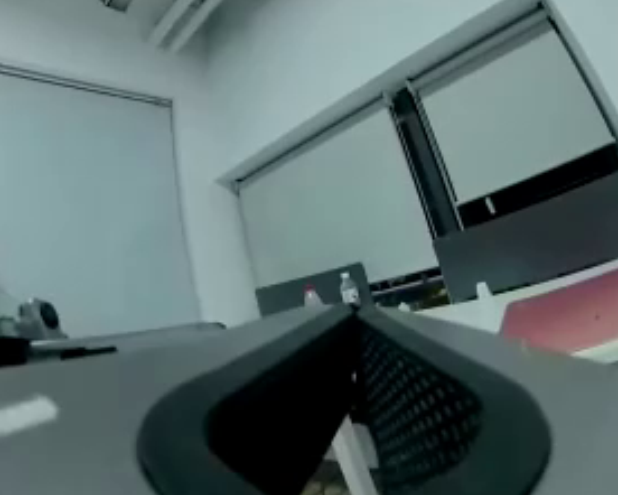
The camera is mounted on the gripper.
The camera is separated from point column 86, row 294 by 1.6 meters.
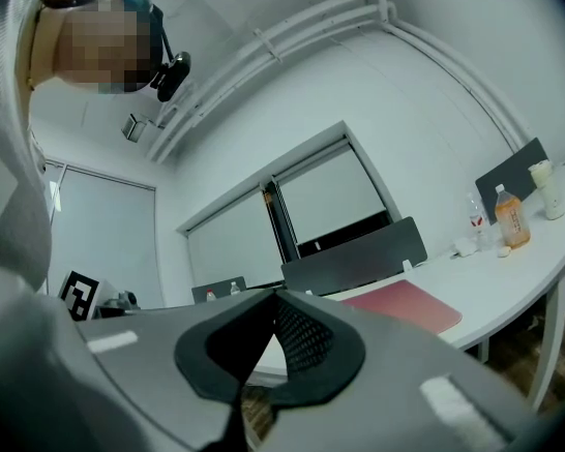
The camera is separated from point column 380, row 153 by 0.8 meters.
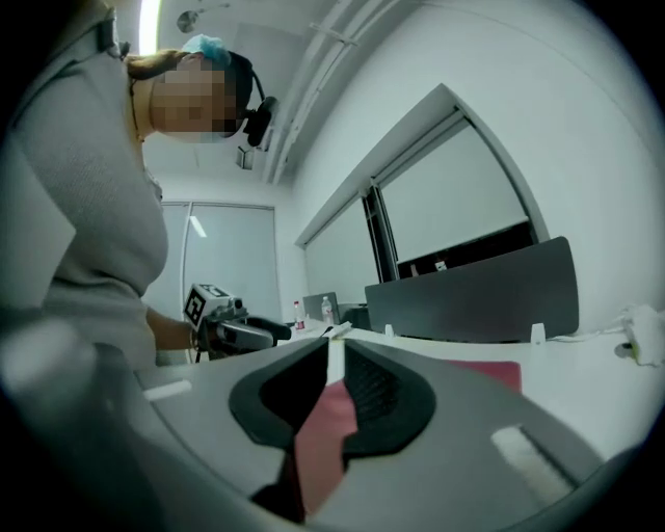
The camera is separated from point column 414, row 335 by 0.5 meters.
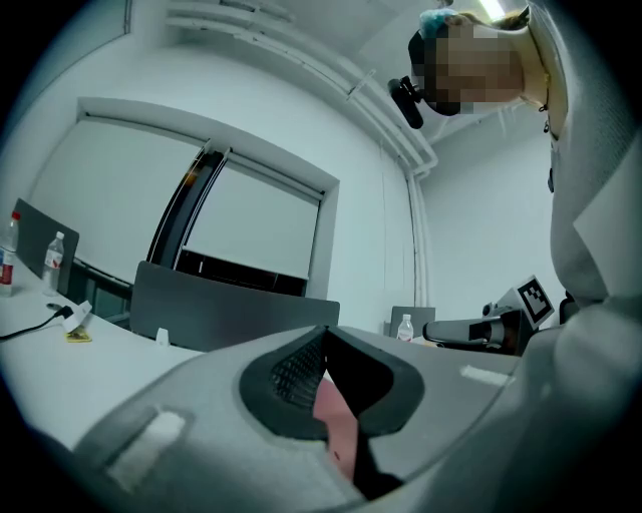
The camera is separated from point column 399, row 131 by 1.3 meters.
